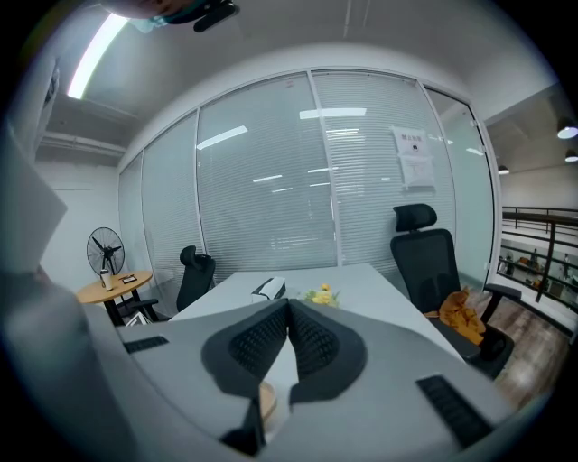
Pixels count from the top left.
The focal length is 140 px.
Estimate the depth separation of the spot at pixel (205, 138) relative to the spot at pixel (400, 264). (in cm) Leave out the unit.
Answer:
36.2
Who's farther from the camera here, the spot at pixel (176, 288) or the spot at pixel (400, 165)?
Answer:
spot at pixel (176, 288)
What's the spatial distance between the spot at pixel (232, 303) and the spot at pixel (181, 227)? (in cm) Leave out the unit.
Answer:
98.8
